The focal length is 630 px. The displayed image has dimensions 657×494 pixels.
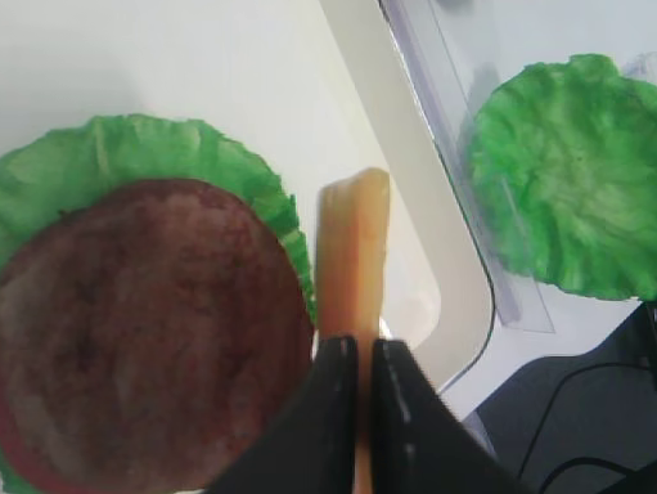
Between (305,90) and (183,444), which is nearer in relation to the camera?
(183,444)

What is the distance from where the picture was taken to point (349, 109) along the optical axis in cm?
26.1

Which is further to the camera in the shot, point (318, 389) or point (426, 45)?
point (426, 45)

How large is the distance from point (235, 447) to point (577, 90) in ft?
0.619

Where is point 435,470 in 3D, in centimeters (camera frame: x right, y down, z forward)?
(1.3, 2.6, 7.5)

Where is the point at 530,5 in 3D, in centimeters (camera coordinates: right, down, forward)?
(10.4, -12.4, 31.6)

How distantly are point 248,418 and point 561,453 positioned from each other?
0.557 m

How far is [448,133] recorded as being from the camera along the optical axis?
0.932 ft

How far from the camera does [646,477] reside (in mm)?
438

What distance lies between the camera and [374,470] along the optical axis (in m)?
0.108

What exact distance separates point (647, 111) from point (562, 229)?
73mm

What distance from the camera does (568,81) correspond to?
253 mm

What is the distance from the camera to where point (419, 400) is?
3.62 inches

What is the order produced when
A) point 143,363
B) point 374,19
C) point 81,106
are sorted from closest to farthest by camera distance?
point 143,363
point 81,106
point 374,19

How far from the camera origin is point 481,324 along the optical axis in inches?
10.93

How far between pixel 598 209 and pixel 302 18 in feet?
0.498

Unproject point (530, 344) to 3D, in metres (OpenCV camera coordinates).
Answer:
(0.105, 0.050, 0.325)

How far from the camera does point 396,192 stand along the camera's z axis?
27.5cm

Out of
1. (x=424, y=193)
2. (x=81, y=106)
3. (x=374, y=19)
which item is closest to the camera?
(x=81, y=106)

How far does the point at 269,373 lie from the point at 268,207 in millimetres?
55

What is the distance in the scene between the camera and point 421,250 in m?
0.283

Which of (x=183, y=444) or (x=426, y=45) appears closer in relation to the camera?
(x=183, y=444)

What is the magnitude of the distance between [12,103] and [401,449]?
0.578 ft
